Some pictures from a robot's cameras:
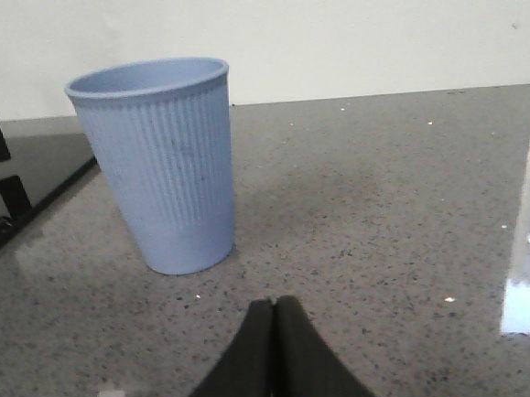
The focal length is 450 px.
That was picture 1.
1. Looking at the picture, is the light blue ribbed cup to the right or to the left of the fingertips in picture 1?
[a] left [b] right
[a]
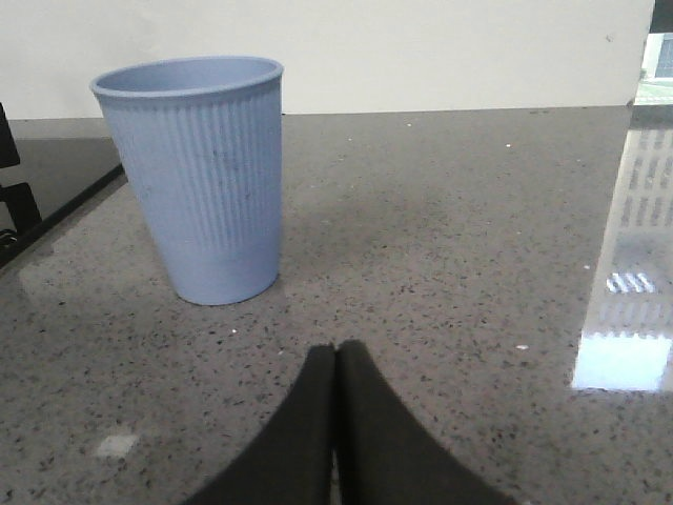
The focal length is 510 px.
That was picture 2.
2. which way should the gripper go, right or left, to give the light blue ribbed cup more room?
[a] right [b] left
[a]
